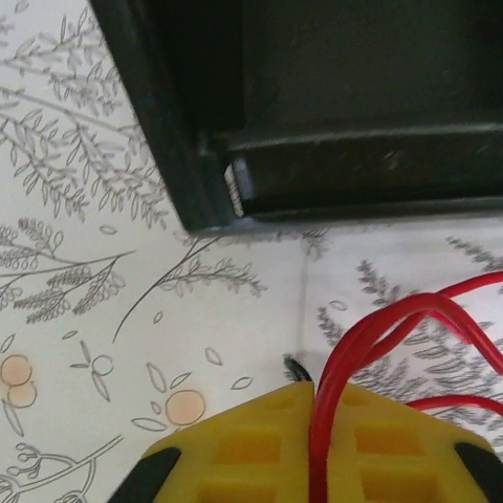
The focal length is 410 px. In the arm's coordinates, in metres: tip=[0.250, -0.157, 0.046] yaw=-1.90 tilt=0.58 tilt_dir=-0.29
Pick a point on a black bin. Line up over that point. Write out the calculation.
Black bin: at (390, 105)
Where the gripper would land: (319, 376)
Offset right in the image ≈ 0.024 m
Offset up in the image ≈ 0.085 m
Image right, in the arm's axes = (cos(yaw), sin(yaw)) = (cos(-1.90), sin(-1.90)) = (-0.323, -0.946)
Image up, in the arm's axes = (-sin(yaw), cos(yaw)) = (0.946, -0.323)
Move = offset right × image right + offset up × image up = 0.024 × (-0.323, -0.946) + 0.085 × (0.946, -0.323) = (0.073, -0.050) m
New position = tip + move = (0.250, -0.157) + (0.073, -0.050) = (0.323, -0.207) m
Length of the move = √(0.073² + (-0.050)²) = 0.088 m
Lined up before the move (within 0.02 m)? 0.088 ≥ 0.02, so no
